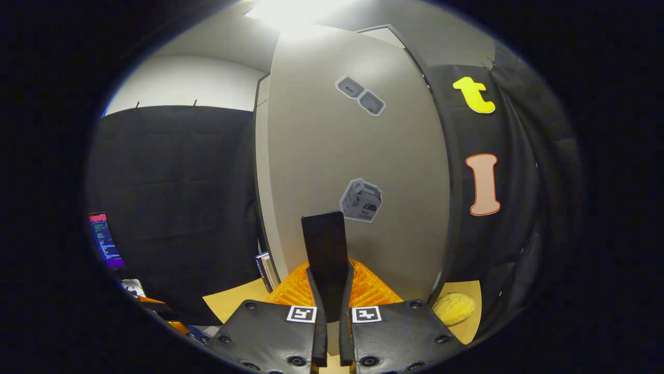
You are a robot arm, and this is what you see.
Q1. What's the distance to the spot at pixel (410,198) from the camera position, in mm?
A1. approximately 180 millimetres

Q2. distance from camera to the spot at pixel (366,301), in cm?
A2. approximately 7.6 centimetres

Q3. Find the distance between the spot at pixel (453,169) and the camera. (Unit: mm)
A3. approximately 191 millimetres

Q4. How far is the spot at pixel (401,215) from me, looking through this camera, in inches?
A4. approximately 6.9 inches

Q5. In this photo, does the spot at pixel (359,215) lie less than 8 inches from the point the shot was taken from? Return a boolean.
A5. true

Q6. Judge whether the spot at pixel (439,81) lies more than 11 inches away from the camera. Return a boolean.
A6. true

